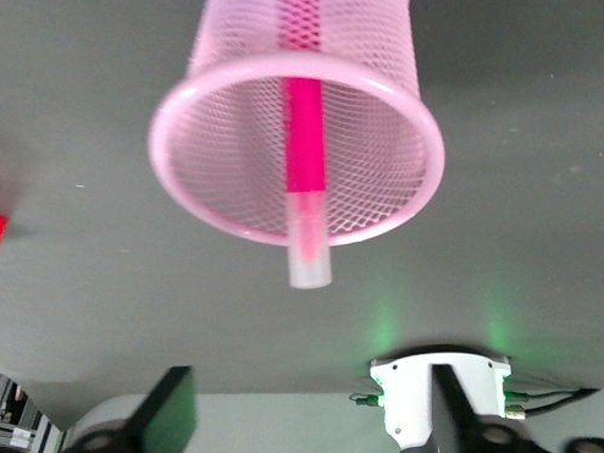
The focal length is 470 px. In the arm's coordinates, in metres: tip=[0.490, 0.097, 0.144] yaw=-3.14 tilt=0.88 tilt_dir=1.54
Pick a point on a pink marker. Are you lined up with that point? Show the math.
Pink marker: pixel (303, 139)
Where the gripper would land if it went straight down: (329, 103)
Error right in the picture ≈ -0.004 m
Error up in the picture ≈ 0.051 m, ignoring height (the point only appears below the landing spot because of the viewpoint)
Picture right, in the arm's axes = (cos(yaw), sin(yaw)) = (cos(-3.14), sin(-3.14)) = (-1.000, -0.002)
Picture up, in the arm's axes = (-sin(yaw), cos(yaw)) = (0.002, -1.000)
Move = error right × picture right + error up × picture up = -0.004 × (-1.000, -0.002) + 0.051 × (0.002, -1.000) = (0.004, -0.051) m
Target = tip + move = (0.490, 0.097) + (0.004, -0.051) = (0.494, 0.046) m
Length of the move = √(0.004² + (-0.051)²) = 0.051 m
Lined up (within 0.02 m)? 0.051 ≥ 0.02, so no
